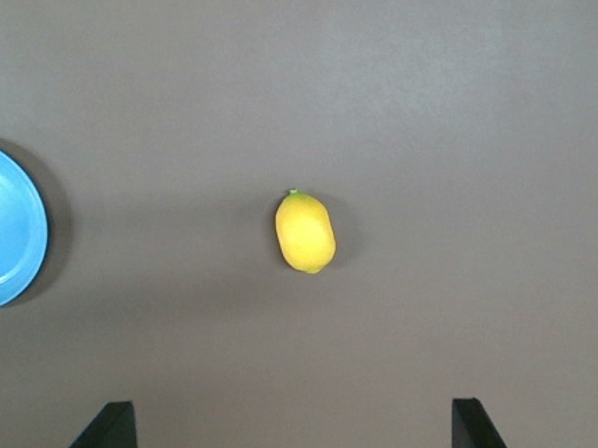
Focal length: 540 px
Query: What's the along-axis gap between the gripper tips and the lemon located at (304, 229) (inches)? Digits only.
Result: 15.3
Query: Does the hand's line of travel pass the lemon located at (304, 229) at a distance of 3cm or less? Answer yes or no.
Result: yes
